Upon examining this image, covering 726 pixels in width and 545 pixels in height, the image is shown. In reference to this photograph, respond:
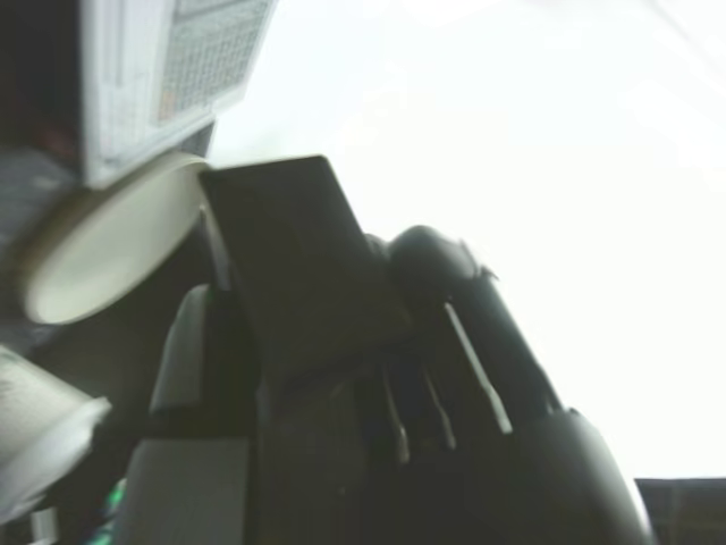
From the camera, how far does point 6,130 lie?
14.0 cm

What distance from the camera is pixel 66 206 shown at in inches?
7.82

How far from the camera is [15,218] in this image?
17.7 centimetres

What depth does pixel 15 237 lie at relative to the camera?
18.5 centimetres
